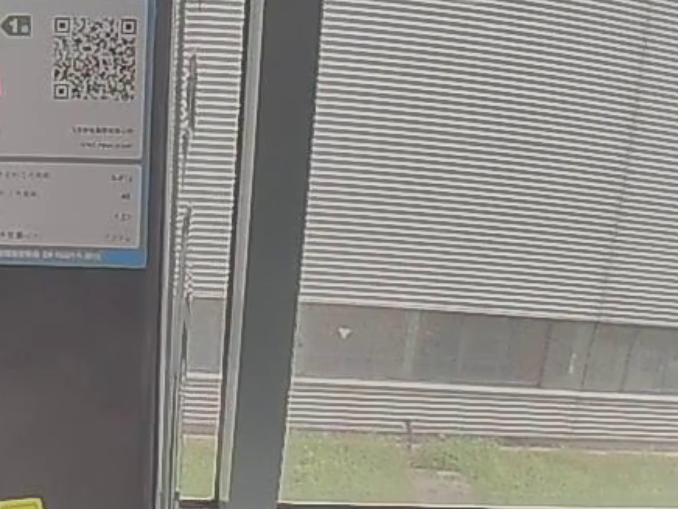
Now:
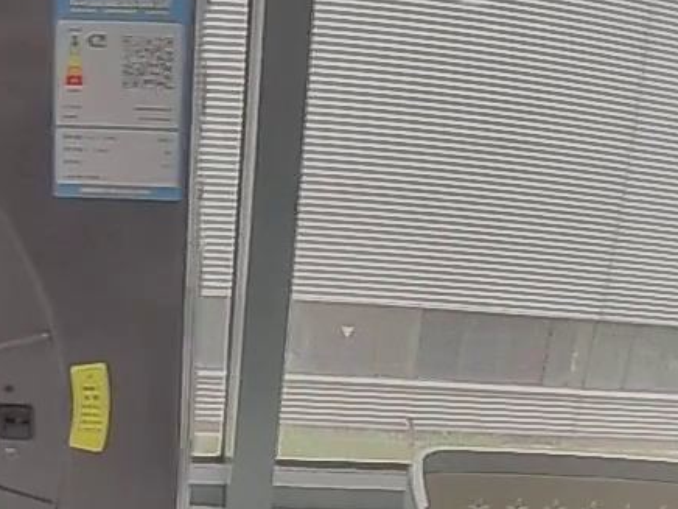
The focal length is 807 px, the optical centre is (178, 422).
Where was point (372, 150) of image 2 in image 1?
[368, 150]
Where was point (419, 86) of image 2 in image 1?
[438, 90]
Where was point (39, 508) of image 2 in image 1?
out of view
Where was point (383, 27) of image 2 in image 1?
[384, 19]
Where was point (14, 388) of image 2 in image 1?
out of view
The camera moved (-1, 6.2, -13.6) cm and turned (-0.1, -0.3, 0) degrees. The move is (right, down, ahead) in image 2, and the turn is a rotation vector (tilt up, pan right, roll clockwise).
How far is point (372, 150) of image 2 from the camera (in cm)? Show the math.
In image 1: (368, 150)
Lens distortion: too large to triangulate
Depth ~ 114.9 cm
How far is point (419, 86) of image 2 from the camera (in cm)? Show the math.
In image 1: (438, 90)
Lens distortion: too large to triangulate
Depth ~ 110.5 cm
